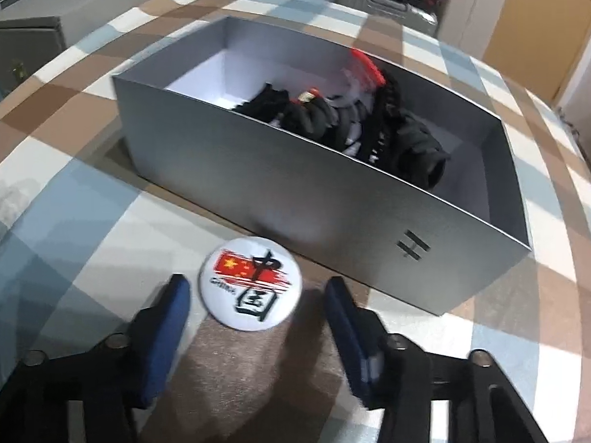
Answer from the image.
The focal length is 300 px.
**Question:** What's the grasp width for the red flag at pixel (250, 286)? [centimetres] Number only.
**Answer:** 4.3

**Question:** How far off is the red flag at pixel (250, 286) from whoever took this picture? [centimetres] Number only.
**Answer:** 12.1

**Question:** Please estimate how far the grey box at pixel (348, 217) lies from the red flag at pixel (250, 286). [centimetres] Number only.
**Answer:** 4.9

